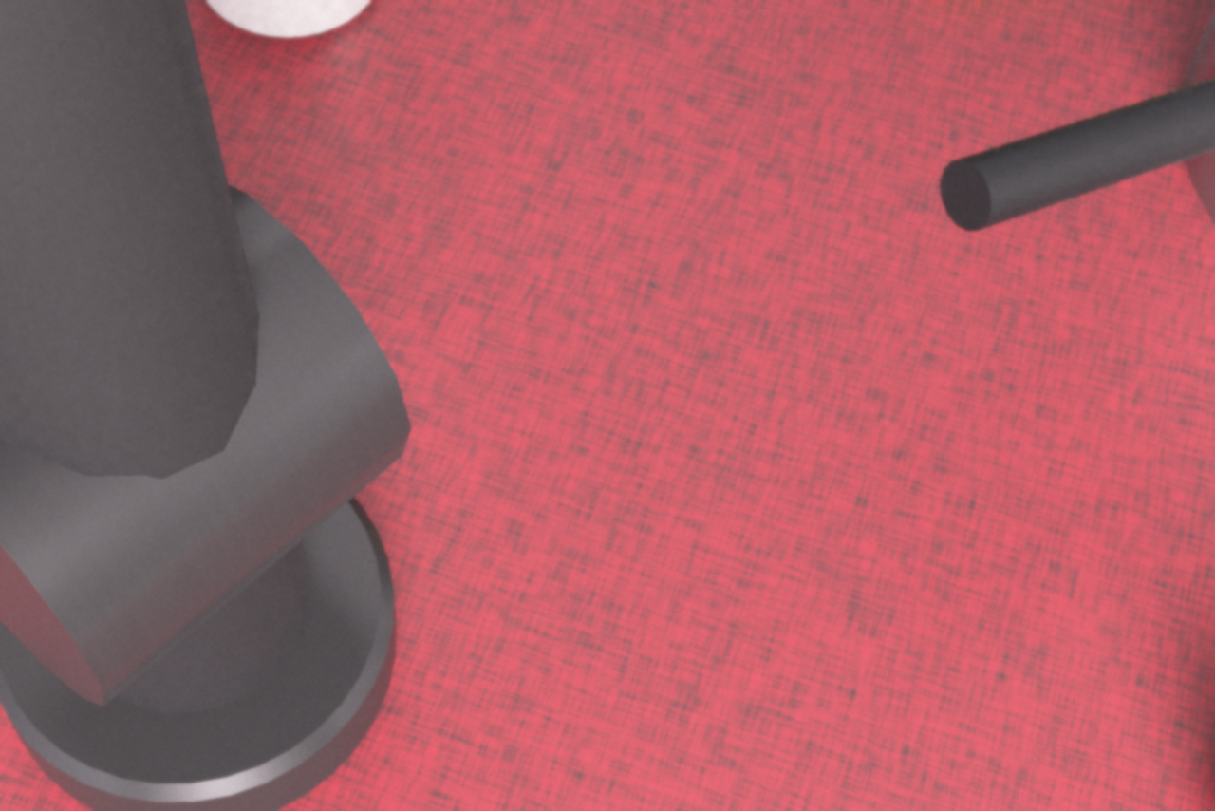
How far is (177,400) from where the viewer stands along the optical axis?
41.7 cm

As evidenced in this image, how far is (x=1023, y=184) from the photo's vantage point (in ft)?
1.764

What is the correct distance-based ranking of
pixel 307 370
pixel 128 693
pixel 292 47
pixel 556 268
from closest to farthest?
pixel 307 370
pixel 128 693
pixel 556 268
pixel 292 47

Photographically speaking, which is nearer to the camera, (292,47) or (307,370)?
(307,370)

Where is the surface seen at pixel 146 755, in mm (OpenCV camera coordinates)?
(-135, 102, 540)

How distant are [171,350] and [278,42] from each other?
35.3cm

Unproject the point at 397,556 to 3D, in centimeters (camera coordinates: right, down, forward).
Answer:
(-7.0, 5.0, 61.8)

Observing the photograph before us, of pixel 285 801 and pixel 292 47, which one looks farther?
pixel 292 47

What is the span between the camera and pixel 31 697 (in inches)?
21.54

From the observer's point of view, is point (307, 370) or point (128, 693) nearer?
point (307, 370)

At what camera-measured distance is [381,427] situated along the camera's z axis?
47.5cm

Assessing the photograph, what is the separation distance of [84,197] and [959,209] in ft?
0.920

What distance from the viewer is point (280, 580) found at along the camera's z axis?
1.705 feet

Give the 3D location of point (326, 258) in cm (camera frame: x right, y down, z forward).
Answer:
(-10.3, -5.4, 67.7)

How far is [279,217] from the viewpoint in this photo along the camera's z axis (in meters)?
0.685

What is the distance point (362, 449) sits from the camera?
1.553ft

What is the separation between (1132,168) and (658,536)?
0.641 ft

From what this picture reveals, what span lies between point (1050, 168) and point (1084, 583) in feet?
0.526

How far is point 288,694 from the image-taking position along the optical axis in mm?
553

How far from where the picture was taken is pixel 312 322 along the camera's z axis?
1.489 ft

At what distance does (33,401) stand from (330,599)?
0.182 metres

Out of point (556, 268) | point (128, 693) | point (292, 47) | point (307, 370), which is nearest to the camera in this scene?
point (307, 370)

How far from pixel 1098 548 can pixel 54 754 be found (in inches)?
13.74
